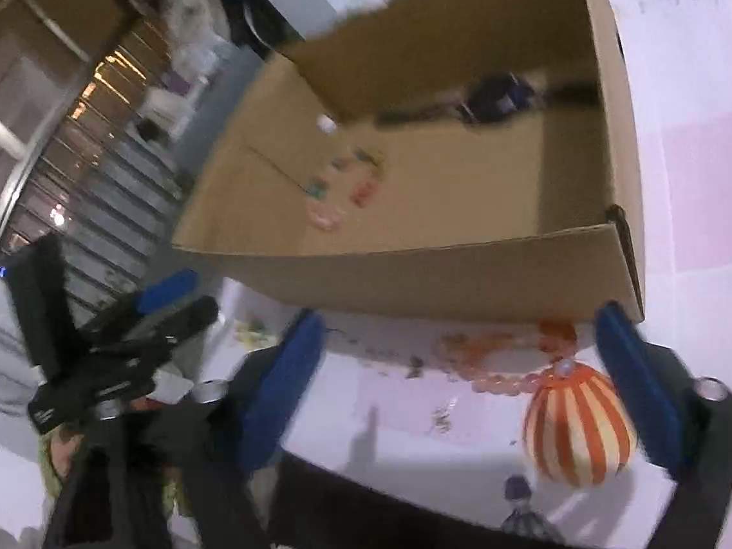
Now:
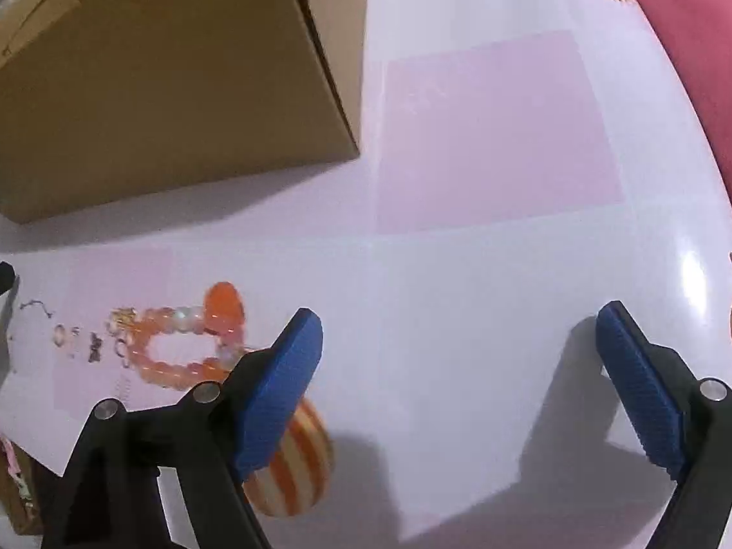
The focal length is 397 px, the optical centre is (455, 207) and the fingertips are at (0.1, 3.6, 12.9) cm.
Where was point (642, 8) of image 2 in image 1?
out of view
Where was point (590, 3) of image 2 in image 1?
out of view
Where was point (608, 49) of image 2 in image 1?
out of view
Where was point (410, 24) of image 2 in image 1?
[665, 97]
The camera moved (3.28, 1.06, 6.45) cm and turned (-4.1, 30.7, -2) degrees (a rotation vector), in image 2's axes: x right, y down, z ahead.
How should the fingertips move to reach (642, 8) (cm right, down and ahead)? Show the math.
Same point in image 1: out of view, so can't triangulate
Depth: about 19.6 cm
Right of the camera: about 11.1 cm
Down from the camera: about -11.9 cm
Offset = (right, down, depth) - fingertips = (11.1, -11.9, 19.6) - (0.1, 3.6, 12.9) = (11.0, -15.5, 6.7) cm
Would the fingertips close on that exact spot? no
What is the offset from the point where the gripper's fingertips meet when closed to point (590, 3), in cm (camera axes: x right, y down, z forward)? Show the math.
Same point in image 1: out of view, so can't triangulate
Depth: about 18.9 cm
Right of the camera: about 7.4 cm
Down from the camera: about -11.2 cm
Offset = (right, down, depth) - fingertips = (7.4, -11.2, 18.9) - (0.1, 3.6, 12.9) = (7.3, -14.8, 6.0) cm
Would the fingertips close on that exact spot? no
